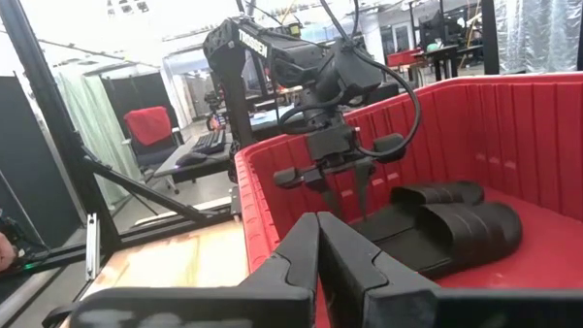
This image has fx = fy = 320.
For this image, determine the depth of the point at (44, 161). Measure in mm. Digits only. 3234
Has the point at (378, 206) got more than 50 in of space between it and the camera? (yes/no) No.
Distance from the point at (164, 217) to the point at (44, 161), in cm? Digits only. 329.6
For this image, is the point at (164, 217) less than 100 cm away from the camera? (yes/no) Yes.
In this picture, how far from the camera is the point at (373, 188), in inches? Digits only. 24.1
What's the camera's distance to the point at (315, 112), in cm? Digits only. 46.3
